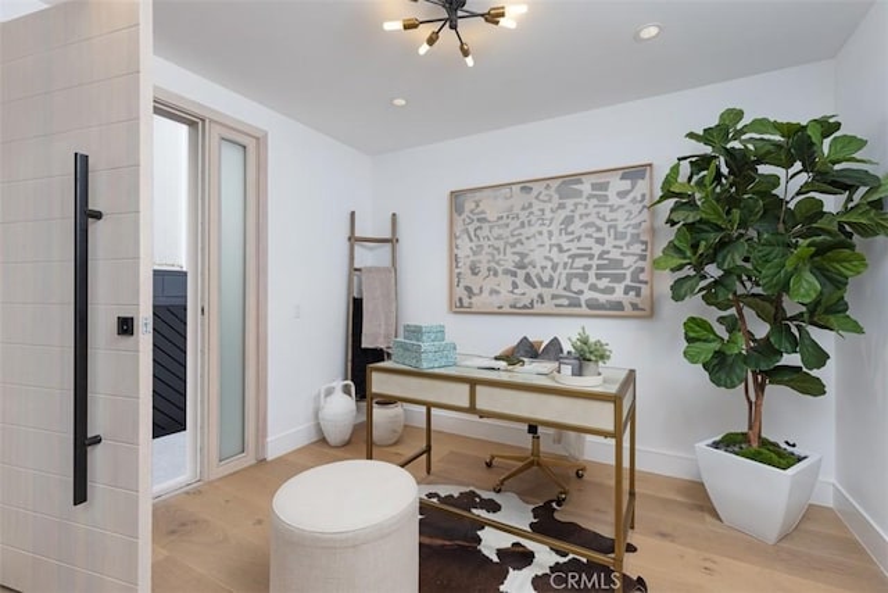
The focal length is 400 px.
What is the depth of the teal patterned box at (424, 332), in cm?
217.8
